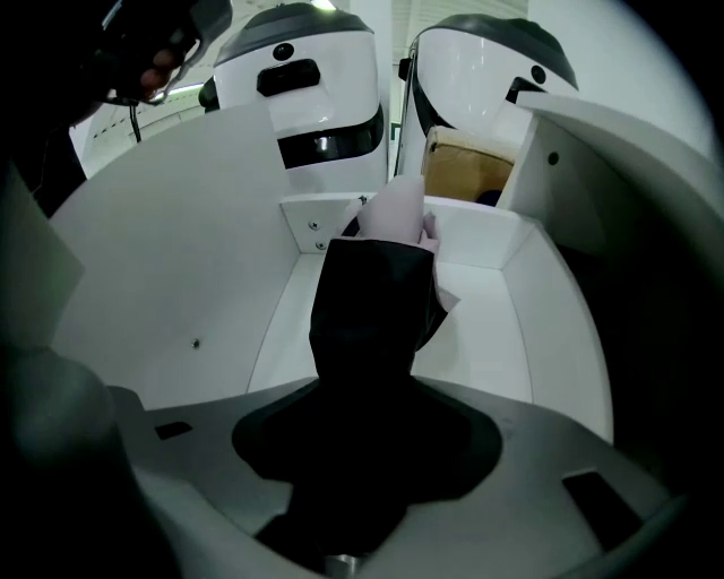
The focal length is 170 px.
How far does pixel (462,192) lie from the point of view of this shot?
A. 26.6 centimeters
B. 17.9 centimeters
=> A.
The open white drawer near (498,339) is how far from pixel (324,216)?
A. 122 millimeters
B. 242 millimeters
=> B.
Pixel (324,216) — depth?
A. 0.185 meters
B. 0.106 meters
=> A.
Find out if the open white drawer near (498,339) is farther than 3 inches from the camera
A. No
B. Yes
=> B.
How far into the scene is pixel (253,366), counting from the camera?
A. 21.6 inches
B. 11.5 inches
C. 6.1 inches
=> C.
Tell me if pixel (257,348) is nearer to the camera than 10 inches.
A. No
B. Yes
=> B.
